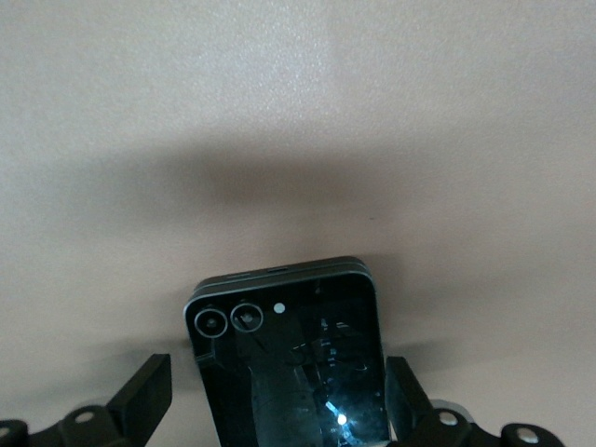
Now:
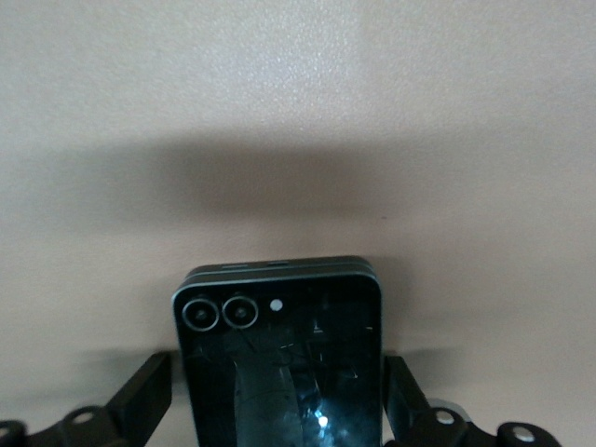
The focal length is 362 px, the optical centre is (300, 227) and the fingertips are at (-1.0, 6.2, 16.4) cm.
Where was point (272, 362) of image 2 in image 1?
[285, 362]
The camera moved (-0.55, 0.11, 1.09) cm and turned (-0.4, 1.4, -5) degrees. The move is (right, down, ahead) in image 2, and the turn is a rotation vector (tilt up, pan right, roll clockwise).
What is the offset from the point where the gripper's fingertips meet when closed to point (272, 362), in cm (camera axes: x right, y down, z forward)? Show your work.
Same point in image 1: (285, 362)
Lens distortion: small
Without the rotation = (285, 362) rotated by (0.4, -1.4, 5) degrees = (265, 357)
Shift in x = 265 - 272 = -7 px, too small to triangulate
Depth ≈ 12.9 cm
Right of the camera = (x - centre x) · depth / focal length = (272 - 300) · 12.9 / 362 = -1.0 cm
Down from the camera = (y - centre y) · depth / focal length = (362 - 227) · 12.9 / 362 = 4.8 cm
From the fingertips = (right, down, depth) - fingertips = (-1.0, 4.8, 12.9) - (-1.0, 6.2, 16.4) = (0.0, -1.4, -3.5) cm
Between the fingers? maybe
